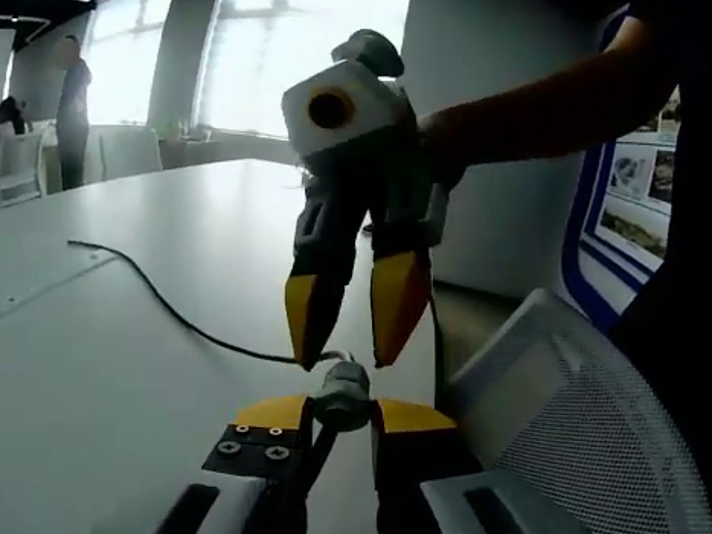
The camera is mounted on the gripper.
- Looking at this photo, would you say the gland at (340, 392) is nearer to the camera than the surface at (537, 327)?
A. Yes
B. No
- A.
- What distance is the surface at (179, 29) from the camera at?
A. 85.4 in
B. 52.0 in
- A.
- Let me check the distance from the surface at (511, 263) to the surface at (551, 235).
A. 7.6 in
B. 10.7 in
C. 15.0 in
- C.
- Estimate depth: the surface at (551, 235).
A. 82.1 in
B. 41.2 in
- A.
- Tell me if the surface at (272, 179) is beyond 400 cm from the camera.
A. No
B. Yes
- A.
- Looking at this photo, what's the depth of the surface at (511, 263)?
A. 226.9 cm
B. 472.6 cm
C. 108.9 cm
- A.
